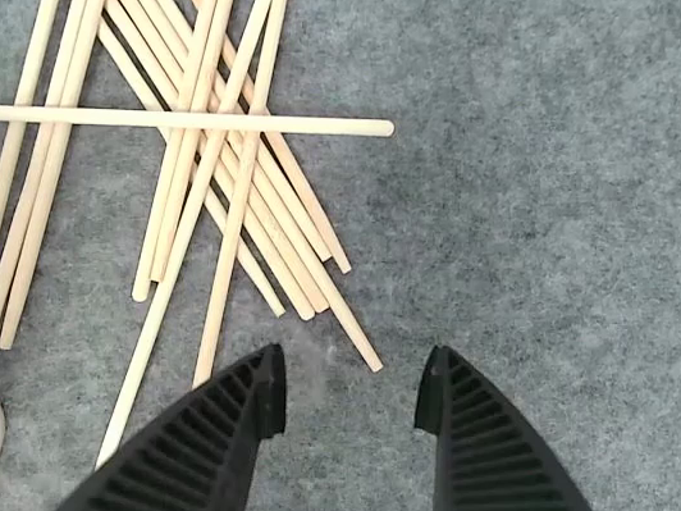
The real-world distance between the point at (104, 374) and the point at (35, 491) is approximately 5.0 centimetres.
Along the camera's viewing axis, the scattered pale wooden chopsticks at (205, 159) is 21.9 centimetres out.
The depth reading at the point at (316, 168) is 22.4 centimetres.
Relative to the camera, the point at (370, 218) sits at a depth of 22.3 centimetres.
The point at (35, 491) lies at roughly 21.1 centimetres from the camera.
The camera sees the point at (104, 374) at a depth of 21.5 centimetres.
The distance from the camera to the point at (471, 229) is 22.4 centimetres.
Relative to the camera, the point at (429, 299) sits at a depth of 22.1 centimetres.
